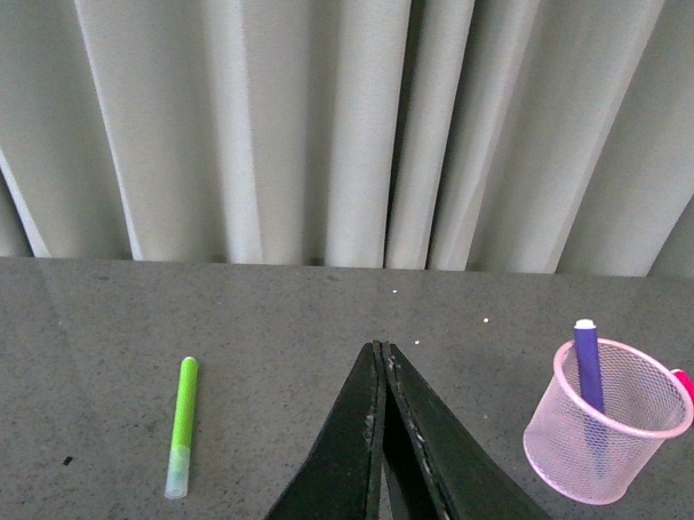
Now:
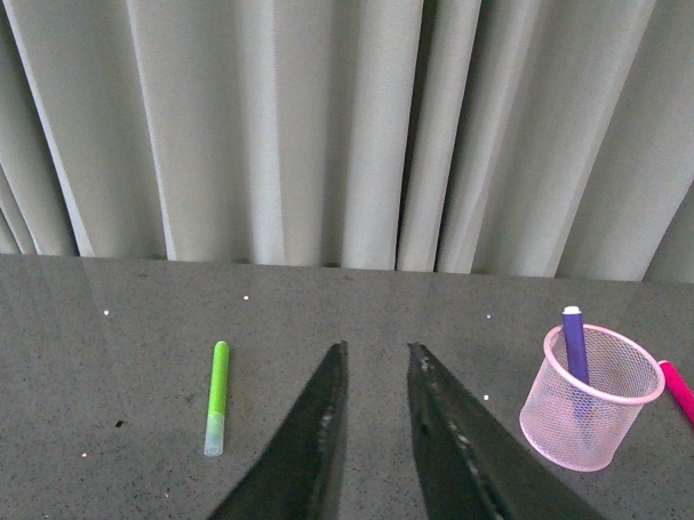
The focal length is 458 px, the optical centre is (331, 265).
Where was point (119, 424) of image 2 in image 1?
[67, 461]
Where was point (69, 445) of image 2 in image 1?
[6, 490]
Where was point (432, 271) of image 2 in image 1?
[424, 268]
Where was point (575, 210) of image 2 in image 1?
[579, 202]
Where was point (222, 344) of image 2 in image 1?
[189, 360]
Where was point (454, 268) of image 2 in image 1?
[448, 263]
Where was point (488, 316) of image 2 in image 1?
[486, 319]
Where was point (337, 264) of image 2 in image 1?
[321, 261]
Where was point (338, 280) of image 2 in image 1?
[322, 281]
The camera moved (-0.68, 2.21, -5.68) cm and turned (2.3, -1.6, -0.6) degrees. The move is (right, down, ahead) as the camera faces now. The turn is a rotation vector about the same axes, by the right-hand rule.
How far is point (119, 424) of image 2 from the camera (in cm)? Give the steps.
Same point in image 1: (67, 461)
Lens distortion: small
With the camera's turn undone = (67, 461) rotated by (-2.3, 1.6, 0.6) degrees = (77, 477)
Disparity in y = 477 - 424 = 53 px
Pixels from centre = 477 - 265 = 212 px
Depth = (focal length * move down - pixels from centre * move ahead) / disparity = (458 * 2.21 - 212 * (-5.68)) / 53 = (1012.18 - (-1204.16)) / 53 = 2216.34 / 53 = 41.8 cm
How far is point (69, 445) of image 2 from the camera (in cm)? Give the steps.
Same point in image 1: (6, 490)
Lens distortion: small
With the camera's turn undone = (6, 490) rotated by (-2.3, 1.6, 0.6) degrees = (16, 505)
Disparity in y = 505 - 445 = 60 px
Pixels from centre = 505 - 265 = 240 px
Depth = (focal length * move down - pixels from centre * move ahead) / disparity = (458 * 2.21 - 240 * (-5.68)) / 60 = (1012.18 - (-1363.2)) / 60 = 2375.38 / 60 = 39.6 cm
